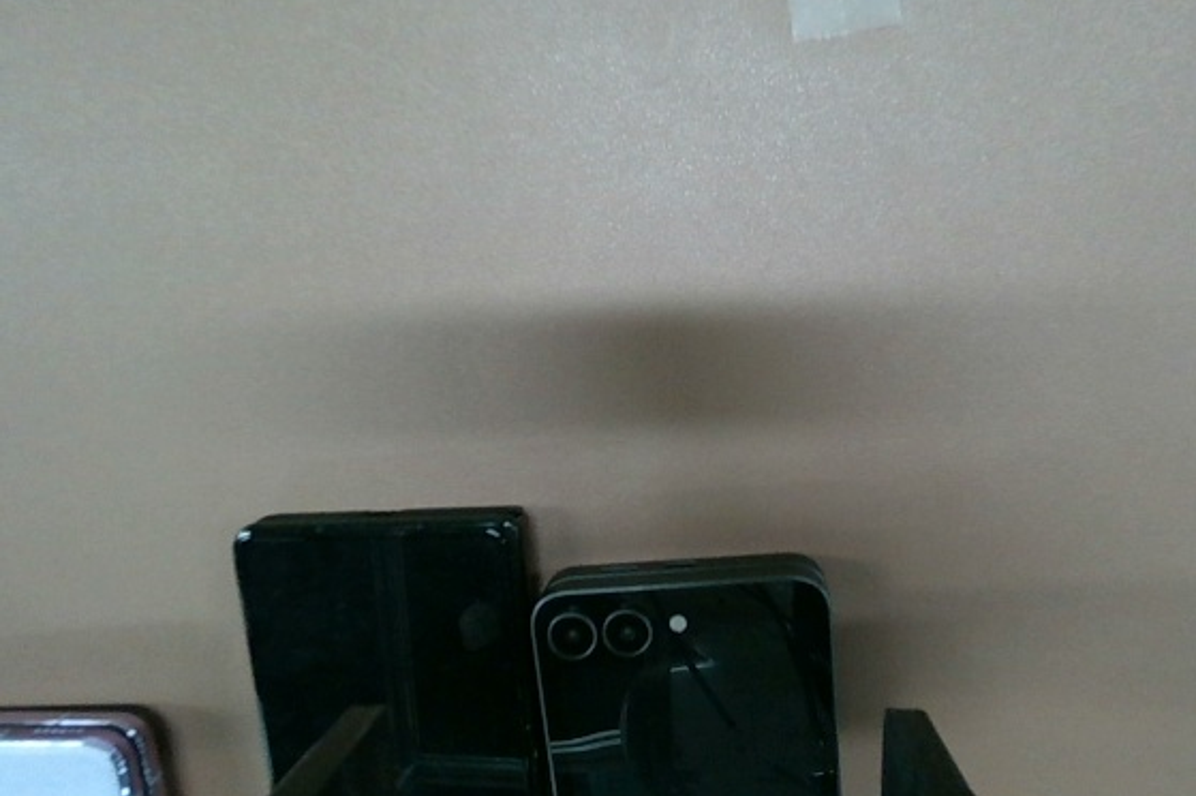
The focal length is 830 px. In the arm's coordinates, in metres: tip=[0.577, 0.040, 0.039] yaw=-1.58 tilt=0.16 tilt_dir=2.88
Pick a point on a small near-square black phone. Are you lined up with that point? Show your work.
Small near-square black phone: pixel (690, 726)
Where the gripper would land: (653, 639)
Error right in the image: about 0.008 m
Error up in the image: about -0.024 m
Image right, in the arm's axes = (cos(yaw), sin(yaw)) = (cos(-1.58), sin(-1.58)) = (-0.009, -1.000)
Image up, in the arm's axes = (-sin(yaw), cos(yaw)) = (1.000, -0.009)
Move = error right * image right + error up * image up = 0.008 * (-0.009, -1.000) + (-0.024) * (1.000, -0.009) = (-0.024, -0.008) m
Target = tip + move = (0.577, 0.040) + (-0.024, -0.008) = (0.553, 0.032) m
Distance to move = sqrt((-0.024)^2 + (-0.008)^2) = 0.025 m
Lined up (within 0.02 m)? 0.025 >= 0.02, so no
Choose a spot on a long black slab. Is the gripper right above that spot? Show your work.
Long black slab: pixel (386, 638)
Where the gripper would land: (653, 639)
Error right in the image: about -0.066 m
Error up in the image: about -0.002 m
Image right, in the arm's axes = (cos(yaw), sin(yaw)) = (cos(-1.58), sin(-1.58)) = (-0.009, -1.000)
Image up, in the arm's axes = (-sin(yaw), cos(yaw)) = (1.000, -0.009)
Move = error right * image right + error up * image up = -0.066 * (-0.009, -1.000) + (-0.002) * (1.000, -0.009) = (-0.001, 0.066) m
Target = tip + move = (0.577, 0.040) + (-0.001, 0.066) = (0.576, 0.106) m
Distance to move = sqrt((-0.001)^2 + 0.066^2) = 0.066 m
Lined up (within 0.02 m)? 0.066 >= 0.02, so no
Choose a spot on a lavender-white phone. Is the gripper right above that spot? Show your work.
Lavender-white phone: pixel (69, 788)
Where the gripper would land: (653, 639)
Error right in the image: about -0.148 m
Error up in the image: about -0.038 m
Image right, in the arm's axes = (cos(yaw), sin(yaw)) = (cos(-1.58), sin(-1.58)) = (-0.009, -1.000)
Image up, in the arm's axes = (-sin(yaw), cos(yaw)) = (1.000, -0.009)
Move = error right * image right + error up * image up = -0.148 * (-0.009, -1.000) + (-0.038) * (1.000, -0.009) = (-0.037, 0.148) m
Target = tip + move = (0.577, 0.040) + (-0.037, 0.148) = (0.540, 0.188) m
Distance to move = sqrt((-0.037)^2 + 0.148^2) = 0.153 m
Lined up (within 0.02 m)? 0.153 >= 0.02, so no
